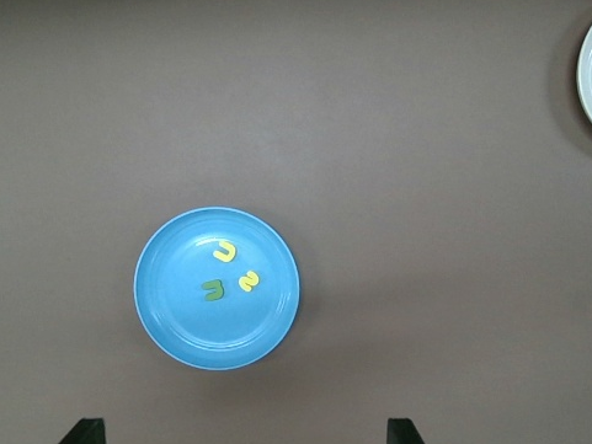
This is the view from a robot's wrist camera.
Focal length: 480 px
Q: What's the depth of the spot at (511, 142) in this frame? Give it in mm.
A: 599 mm
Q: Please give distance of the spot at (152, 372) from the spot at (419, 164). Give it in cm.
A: 42.3 cm
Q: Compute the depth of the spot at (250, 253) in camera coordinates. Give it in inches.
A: 22.9 in
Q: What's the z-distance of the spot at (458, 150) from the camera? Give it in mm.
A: 597 mm
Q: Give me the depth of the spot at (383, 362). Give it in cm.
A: 60.1 cm
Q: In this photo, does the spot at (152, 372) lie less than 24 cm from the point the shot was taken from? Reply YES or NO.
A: NO
